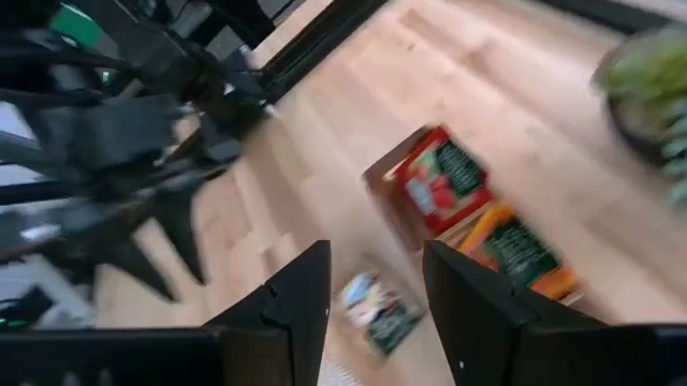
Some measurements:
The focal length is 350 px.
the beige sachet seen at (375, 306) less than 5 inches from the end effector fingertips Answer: No
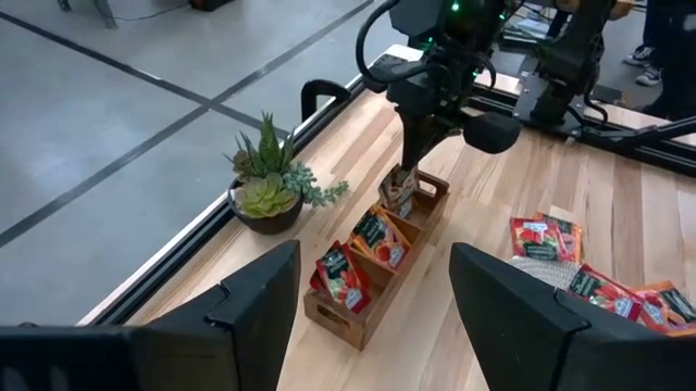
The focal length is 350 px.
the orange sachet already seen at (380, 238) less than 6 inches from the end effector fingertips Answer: No
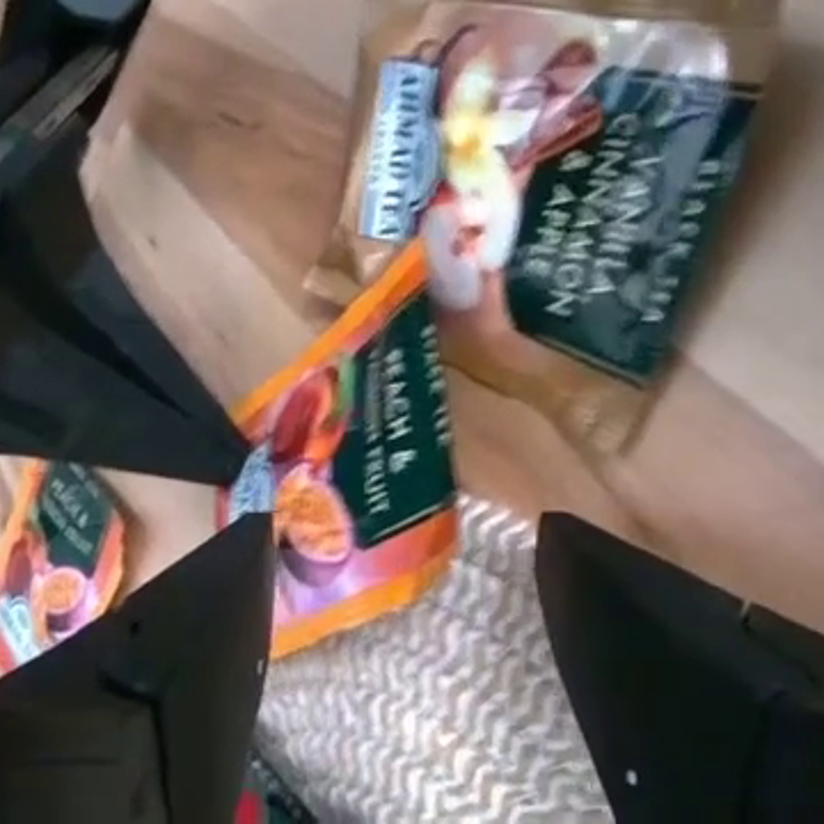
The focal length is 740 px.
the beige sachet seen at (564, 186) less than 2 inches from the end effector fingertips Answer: No
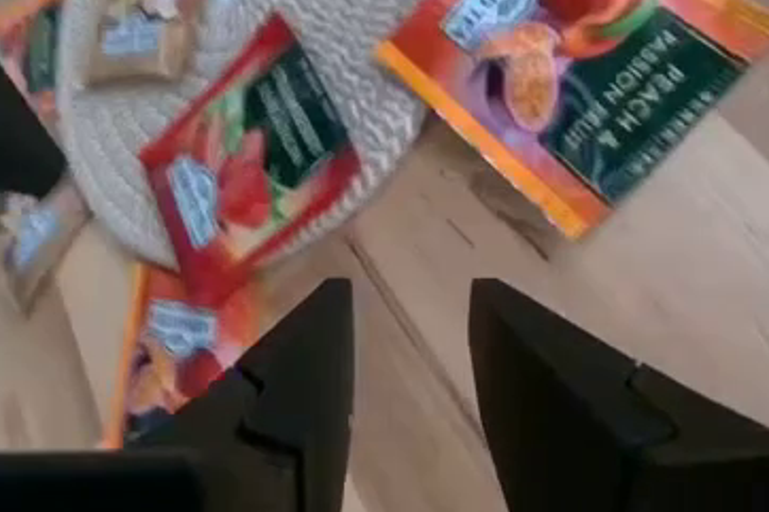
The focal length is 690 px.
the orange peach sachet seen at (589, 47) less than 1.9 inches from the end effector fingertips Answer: No
